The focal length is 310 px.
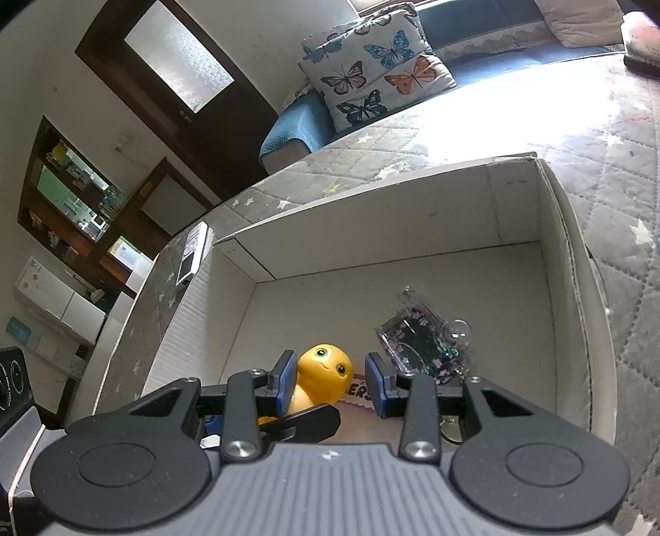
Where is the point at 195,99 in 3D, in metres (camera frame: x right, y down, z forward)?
(-1.064, -1.478, 1.949)

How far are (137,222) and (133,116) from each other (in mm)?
1061

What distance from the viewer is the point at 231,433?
61 millimetres

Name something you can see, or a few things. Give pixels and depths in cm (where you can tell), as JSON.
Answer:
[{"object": "box", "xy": [371, 231], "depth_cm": 21.5}, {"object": "clear glitter pouch", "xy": [421, 342]}]

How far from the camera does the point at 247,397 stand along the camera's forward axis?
0.08m

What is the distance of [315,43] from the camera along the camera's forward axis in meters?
1.21

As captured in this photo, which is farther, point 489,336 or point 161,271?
point 161,271

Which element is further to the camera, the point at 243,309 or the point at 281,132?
the point at 281,132

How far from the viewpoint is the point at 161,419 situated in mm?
60

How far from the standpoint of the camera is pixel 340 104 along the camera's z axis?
1.27 m

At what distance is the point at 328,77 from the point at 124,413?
1.55 meters

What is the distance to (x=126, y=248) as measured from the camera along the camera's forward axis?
3.58 m

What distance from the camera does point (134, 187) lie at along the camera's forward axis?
223.7 cm

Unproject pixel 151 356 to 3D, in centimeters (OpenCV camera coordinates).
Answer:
(-26.6, 10.7, 39.5)

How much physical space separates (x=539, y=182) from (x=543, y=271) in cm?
5.9

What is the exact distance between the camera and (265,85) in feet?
5.21

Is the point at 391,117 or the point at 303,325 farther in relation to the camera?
the point at 391,117

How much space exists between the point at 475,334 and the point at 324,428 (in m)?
0.10
